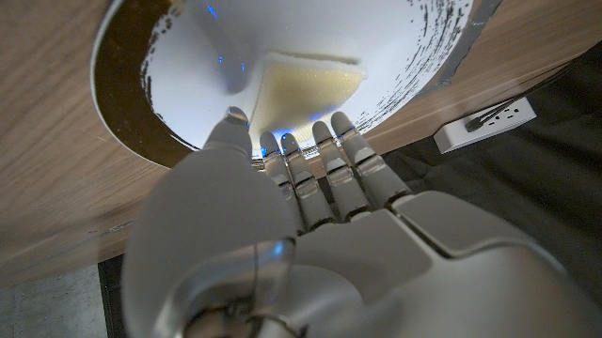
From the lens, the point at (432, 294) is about 5cm away.
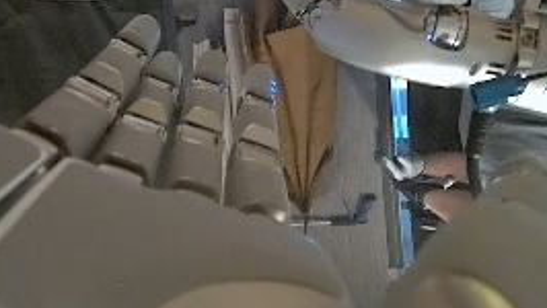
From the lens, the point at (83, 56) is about 70cm away.
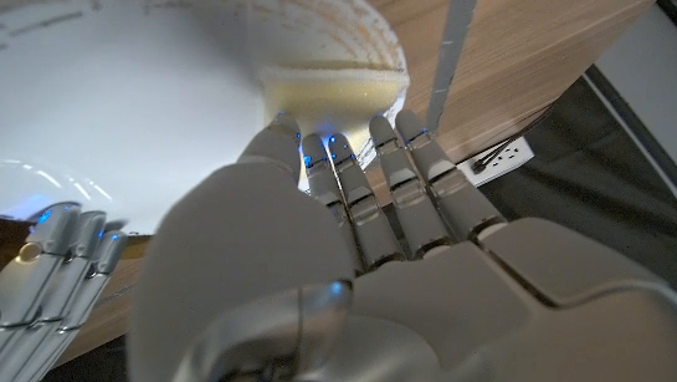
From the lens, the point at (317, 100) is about 14cm away.
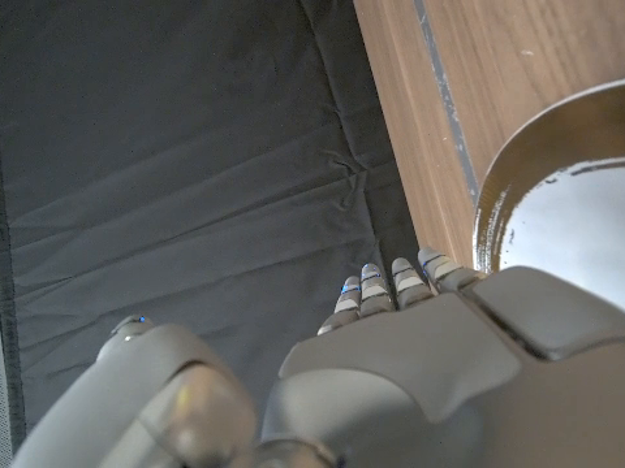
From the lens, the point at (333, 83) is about 57cm away.
